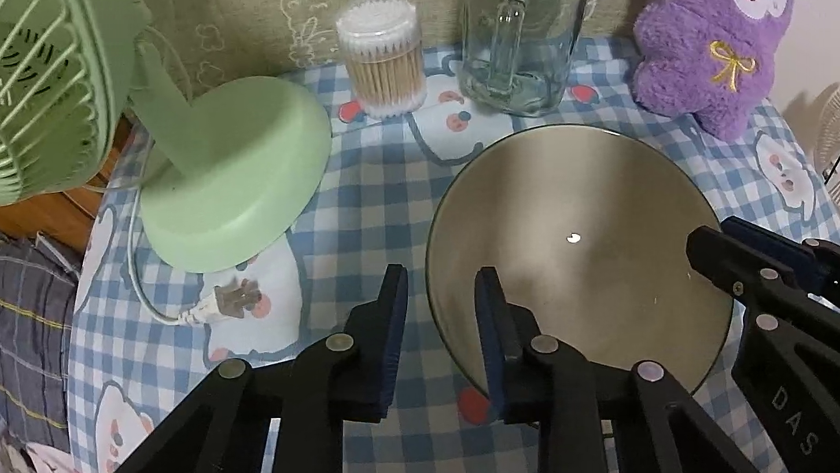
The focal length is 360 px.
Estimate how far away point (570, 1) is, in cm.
17.1
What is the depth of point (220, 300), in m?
0.175
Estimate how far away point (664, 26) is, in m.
0.205
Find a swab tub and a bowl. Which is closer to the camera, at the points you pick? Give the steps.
Swab tub: at (383, 58), depth ≈ 20.8 cm
Bowl: at (578, 241), depth ≈ 15.6 cm
Compare the depths: 15.6 < 20.8
Closer to the camera: bowl
